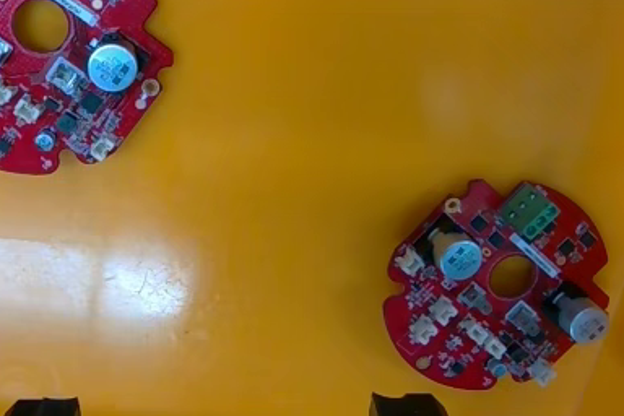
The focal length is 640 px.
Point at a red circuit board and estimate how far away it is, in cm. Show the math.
Position in the image: (563, 246)
Edges: (424, 374), (566, 199)
Size in the image = √((566 - 424)² + (374 - 199)²) = 225 px
Real size ≈ 9.0 cm
Depth = focal length × real size / size in the image = 640 × 9.0 / 225 = 25.6 cm
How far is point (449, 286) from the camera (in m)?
0.25
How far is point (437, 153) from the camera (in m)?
0.24
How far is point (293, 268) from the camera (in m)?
0.26
